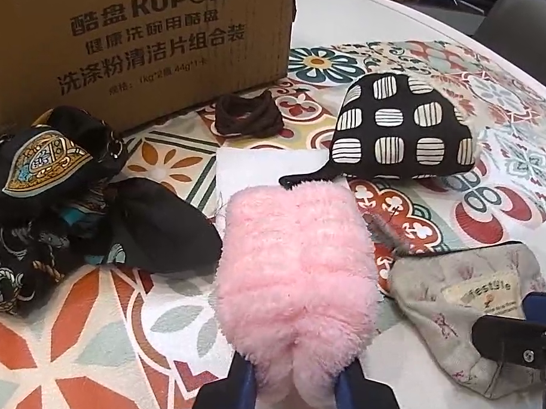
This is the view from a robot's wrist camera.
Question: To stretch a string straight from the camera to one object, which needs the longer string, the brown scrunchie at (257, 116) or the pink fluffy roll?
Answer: the brown scrunchie

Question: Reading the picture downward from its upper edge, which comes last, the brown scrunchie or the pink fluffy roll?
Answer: the pink fluffy roll

